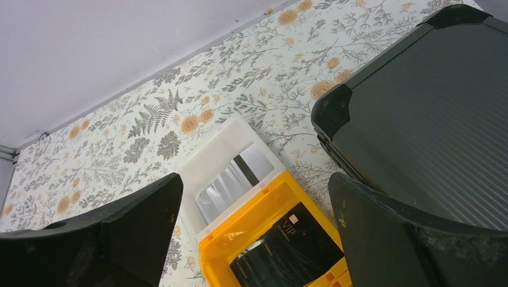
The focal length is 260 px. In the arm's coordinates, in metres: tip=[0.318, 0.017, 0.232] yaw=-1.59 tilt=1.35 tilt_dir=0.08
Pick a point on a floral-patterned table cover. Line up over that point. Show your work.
Floral-patterned table cover: at (262, 76)
Spot straight below the gripper: (315, 220)
Gap right in the picture ≈ -0.088 m
Gap up in the picture ≈ 0.281 m
Picture right, in the arm's axes = (cos(yaw), sin(yaw)) = (cos(-1.59), sin(-1.59)) = (-0.019, -1.000)
Picture up, in the arm's axes = (-sin(yaw), cos(yaw)) = (1.000, -0.019)
Move = gap right × picture right + gap up × picture up = -0.088 × (-0.019, -1.000) + 0.281 × (1.000, -0.019) = (0.283, 0.083) m
Goal = tip + move = (0.318, 0.017) + (0.283, 0.083) = (0.601, 0.100) m
Distance to move = √(0.283² + 0.083²) = 0.295 m
Lined up before moving (within 0.02 m)? 0.295 ≥ 0.02, so no
